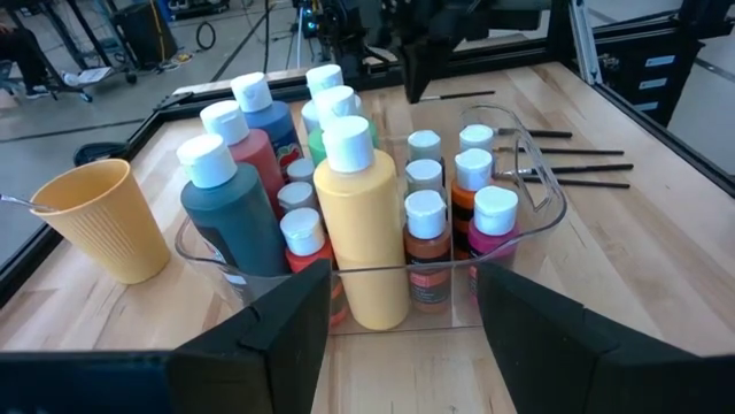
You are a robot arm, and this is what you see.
Determine the vector, in millimeters, from the camera's origin to the cup, with components along x right, y up, z forward.

(-226, -8, 311)

Could you estimate how far the tall yellow bottle is from the gripper's fingertips in each direction? Please give signed x, y, z in millimeters, where the axes are x right, y up, z forward.

(-18, 35, 97)

